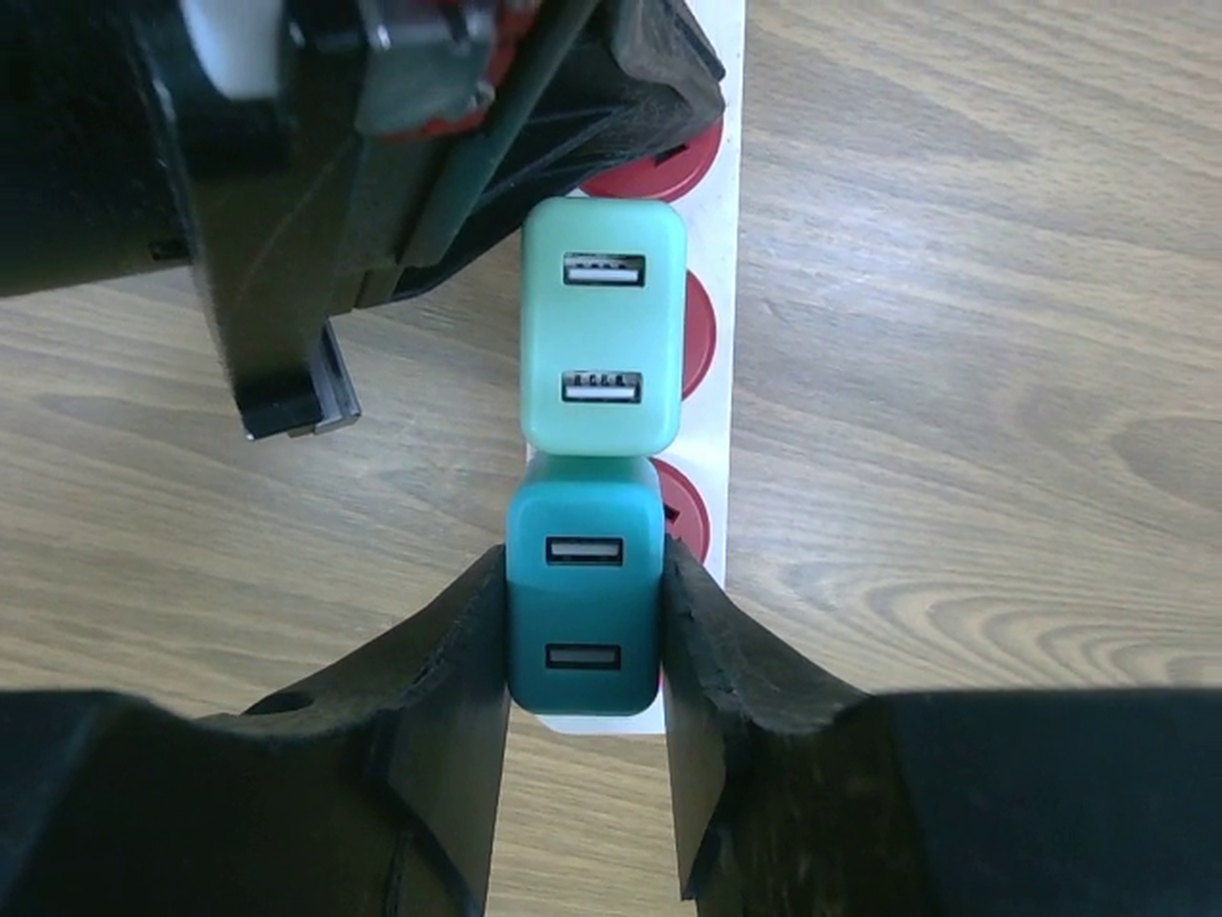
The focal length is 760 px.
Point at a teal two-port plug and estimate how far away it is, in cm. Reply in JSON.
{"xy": [583, 526], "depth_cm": 11.7}
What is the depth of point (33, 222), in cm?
6.1
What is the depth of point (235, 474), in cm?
22.3
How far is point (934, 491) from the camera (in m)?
0.231
